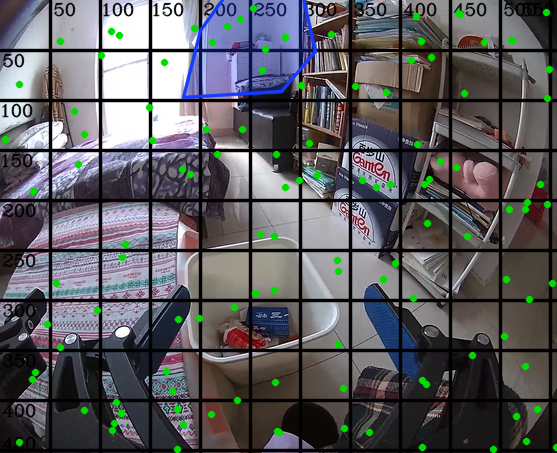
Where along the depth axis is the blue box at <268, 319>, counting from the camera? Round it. approximately 0.48 m
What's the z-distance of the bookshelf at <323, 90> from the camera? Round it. approximately 0.97 m
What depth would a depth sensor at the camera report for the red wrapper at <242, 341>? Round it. approximately 0.42 m
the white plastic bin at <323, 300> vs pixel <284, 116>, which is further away pixel <284, 116>
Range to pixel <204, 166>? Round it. approximately 0.66 m
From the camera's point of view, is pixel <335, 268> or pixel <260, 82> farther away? pixel <260, 82>
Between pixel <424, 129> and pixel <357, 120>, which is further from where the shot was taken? pixel <357, 120>
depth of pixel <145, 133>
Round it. approximately 1.01 m
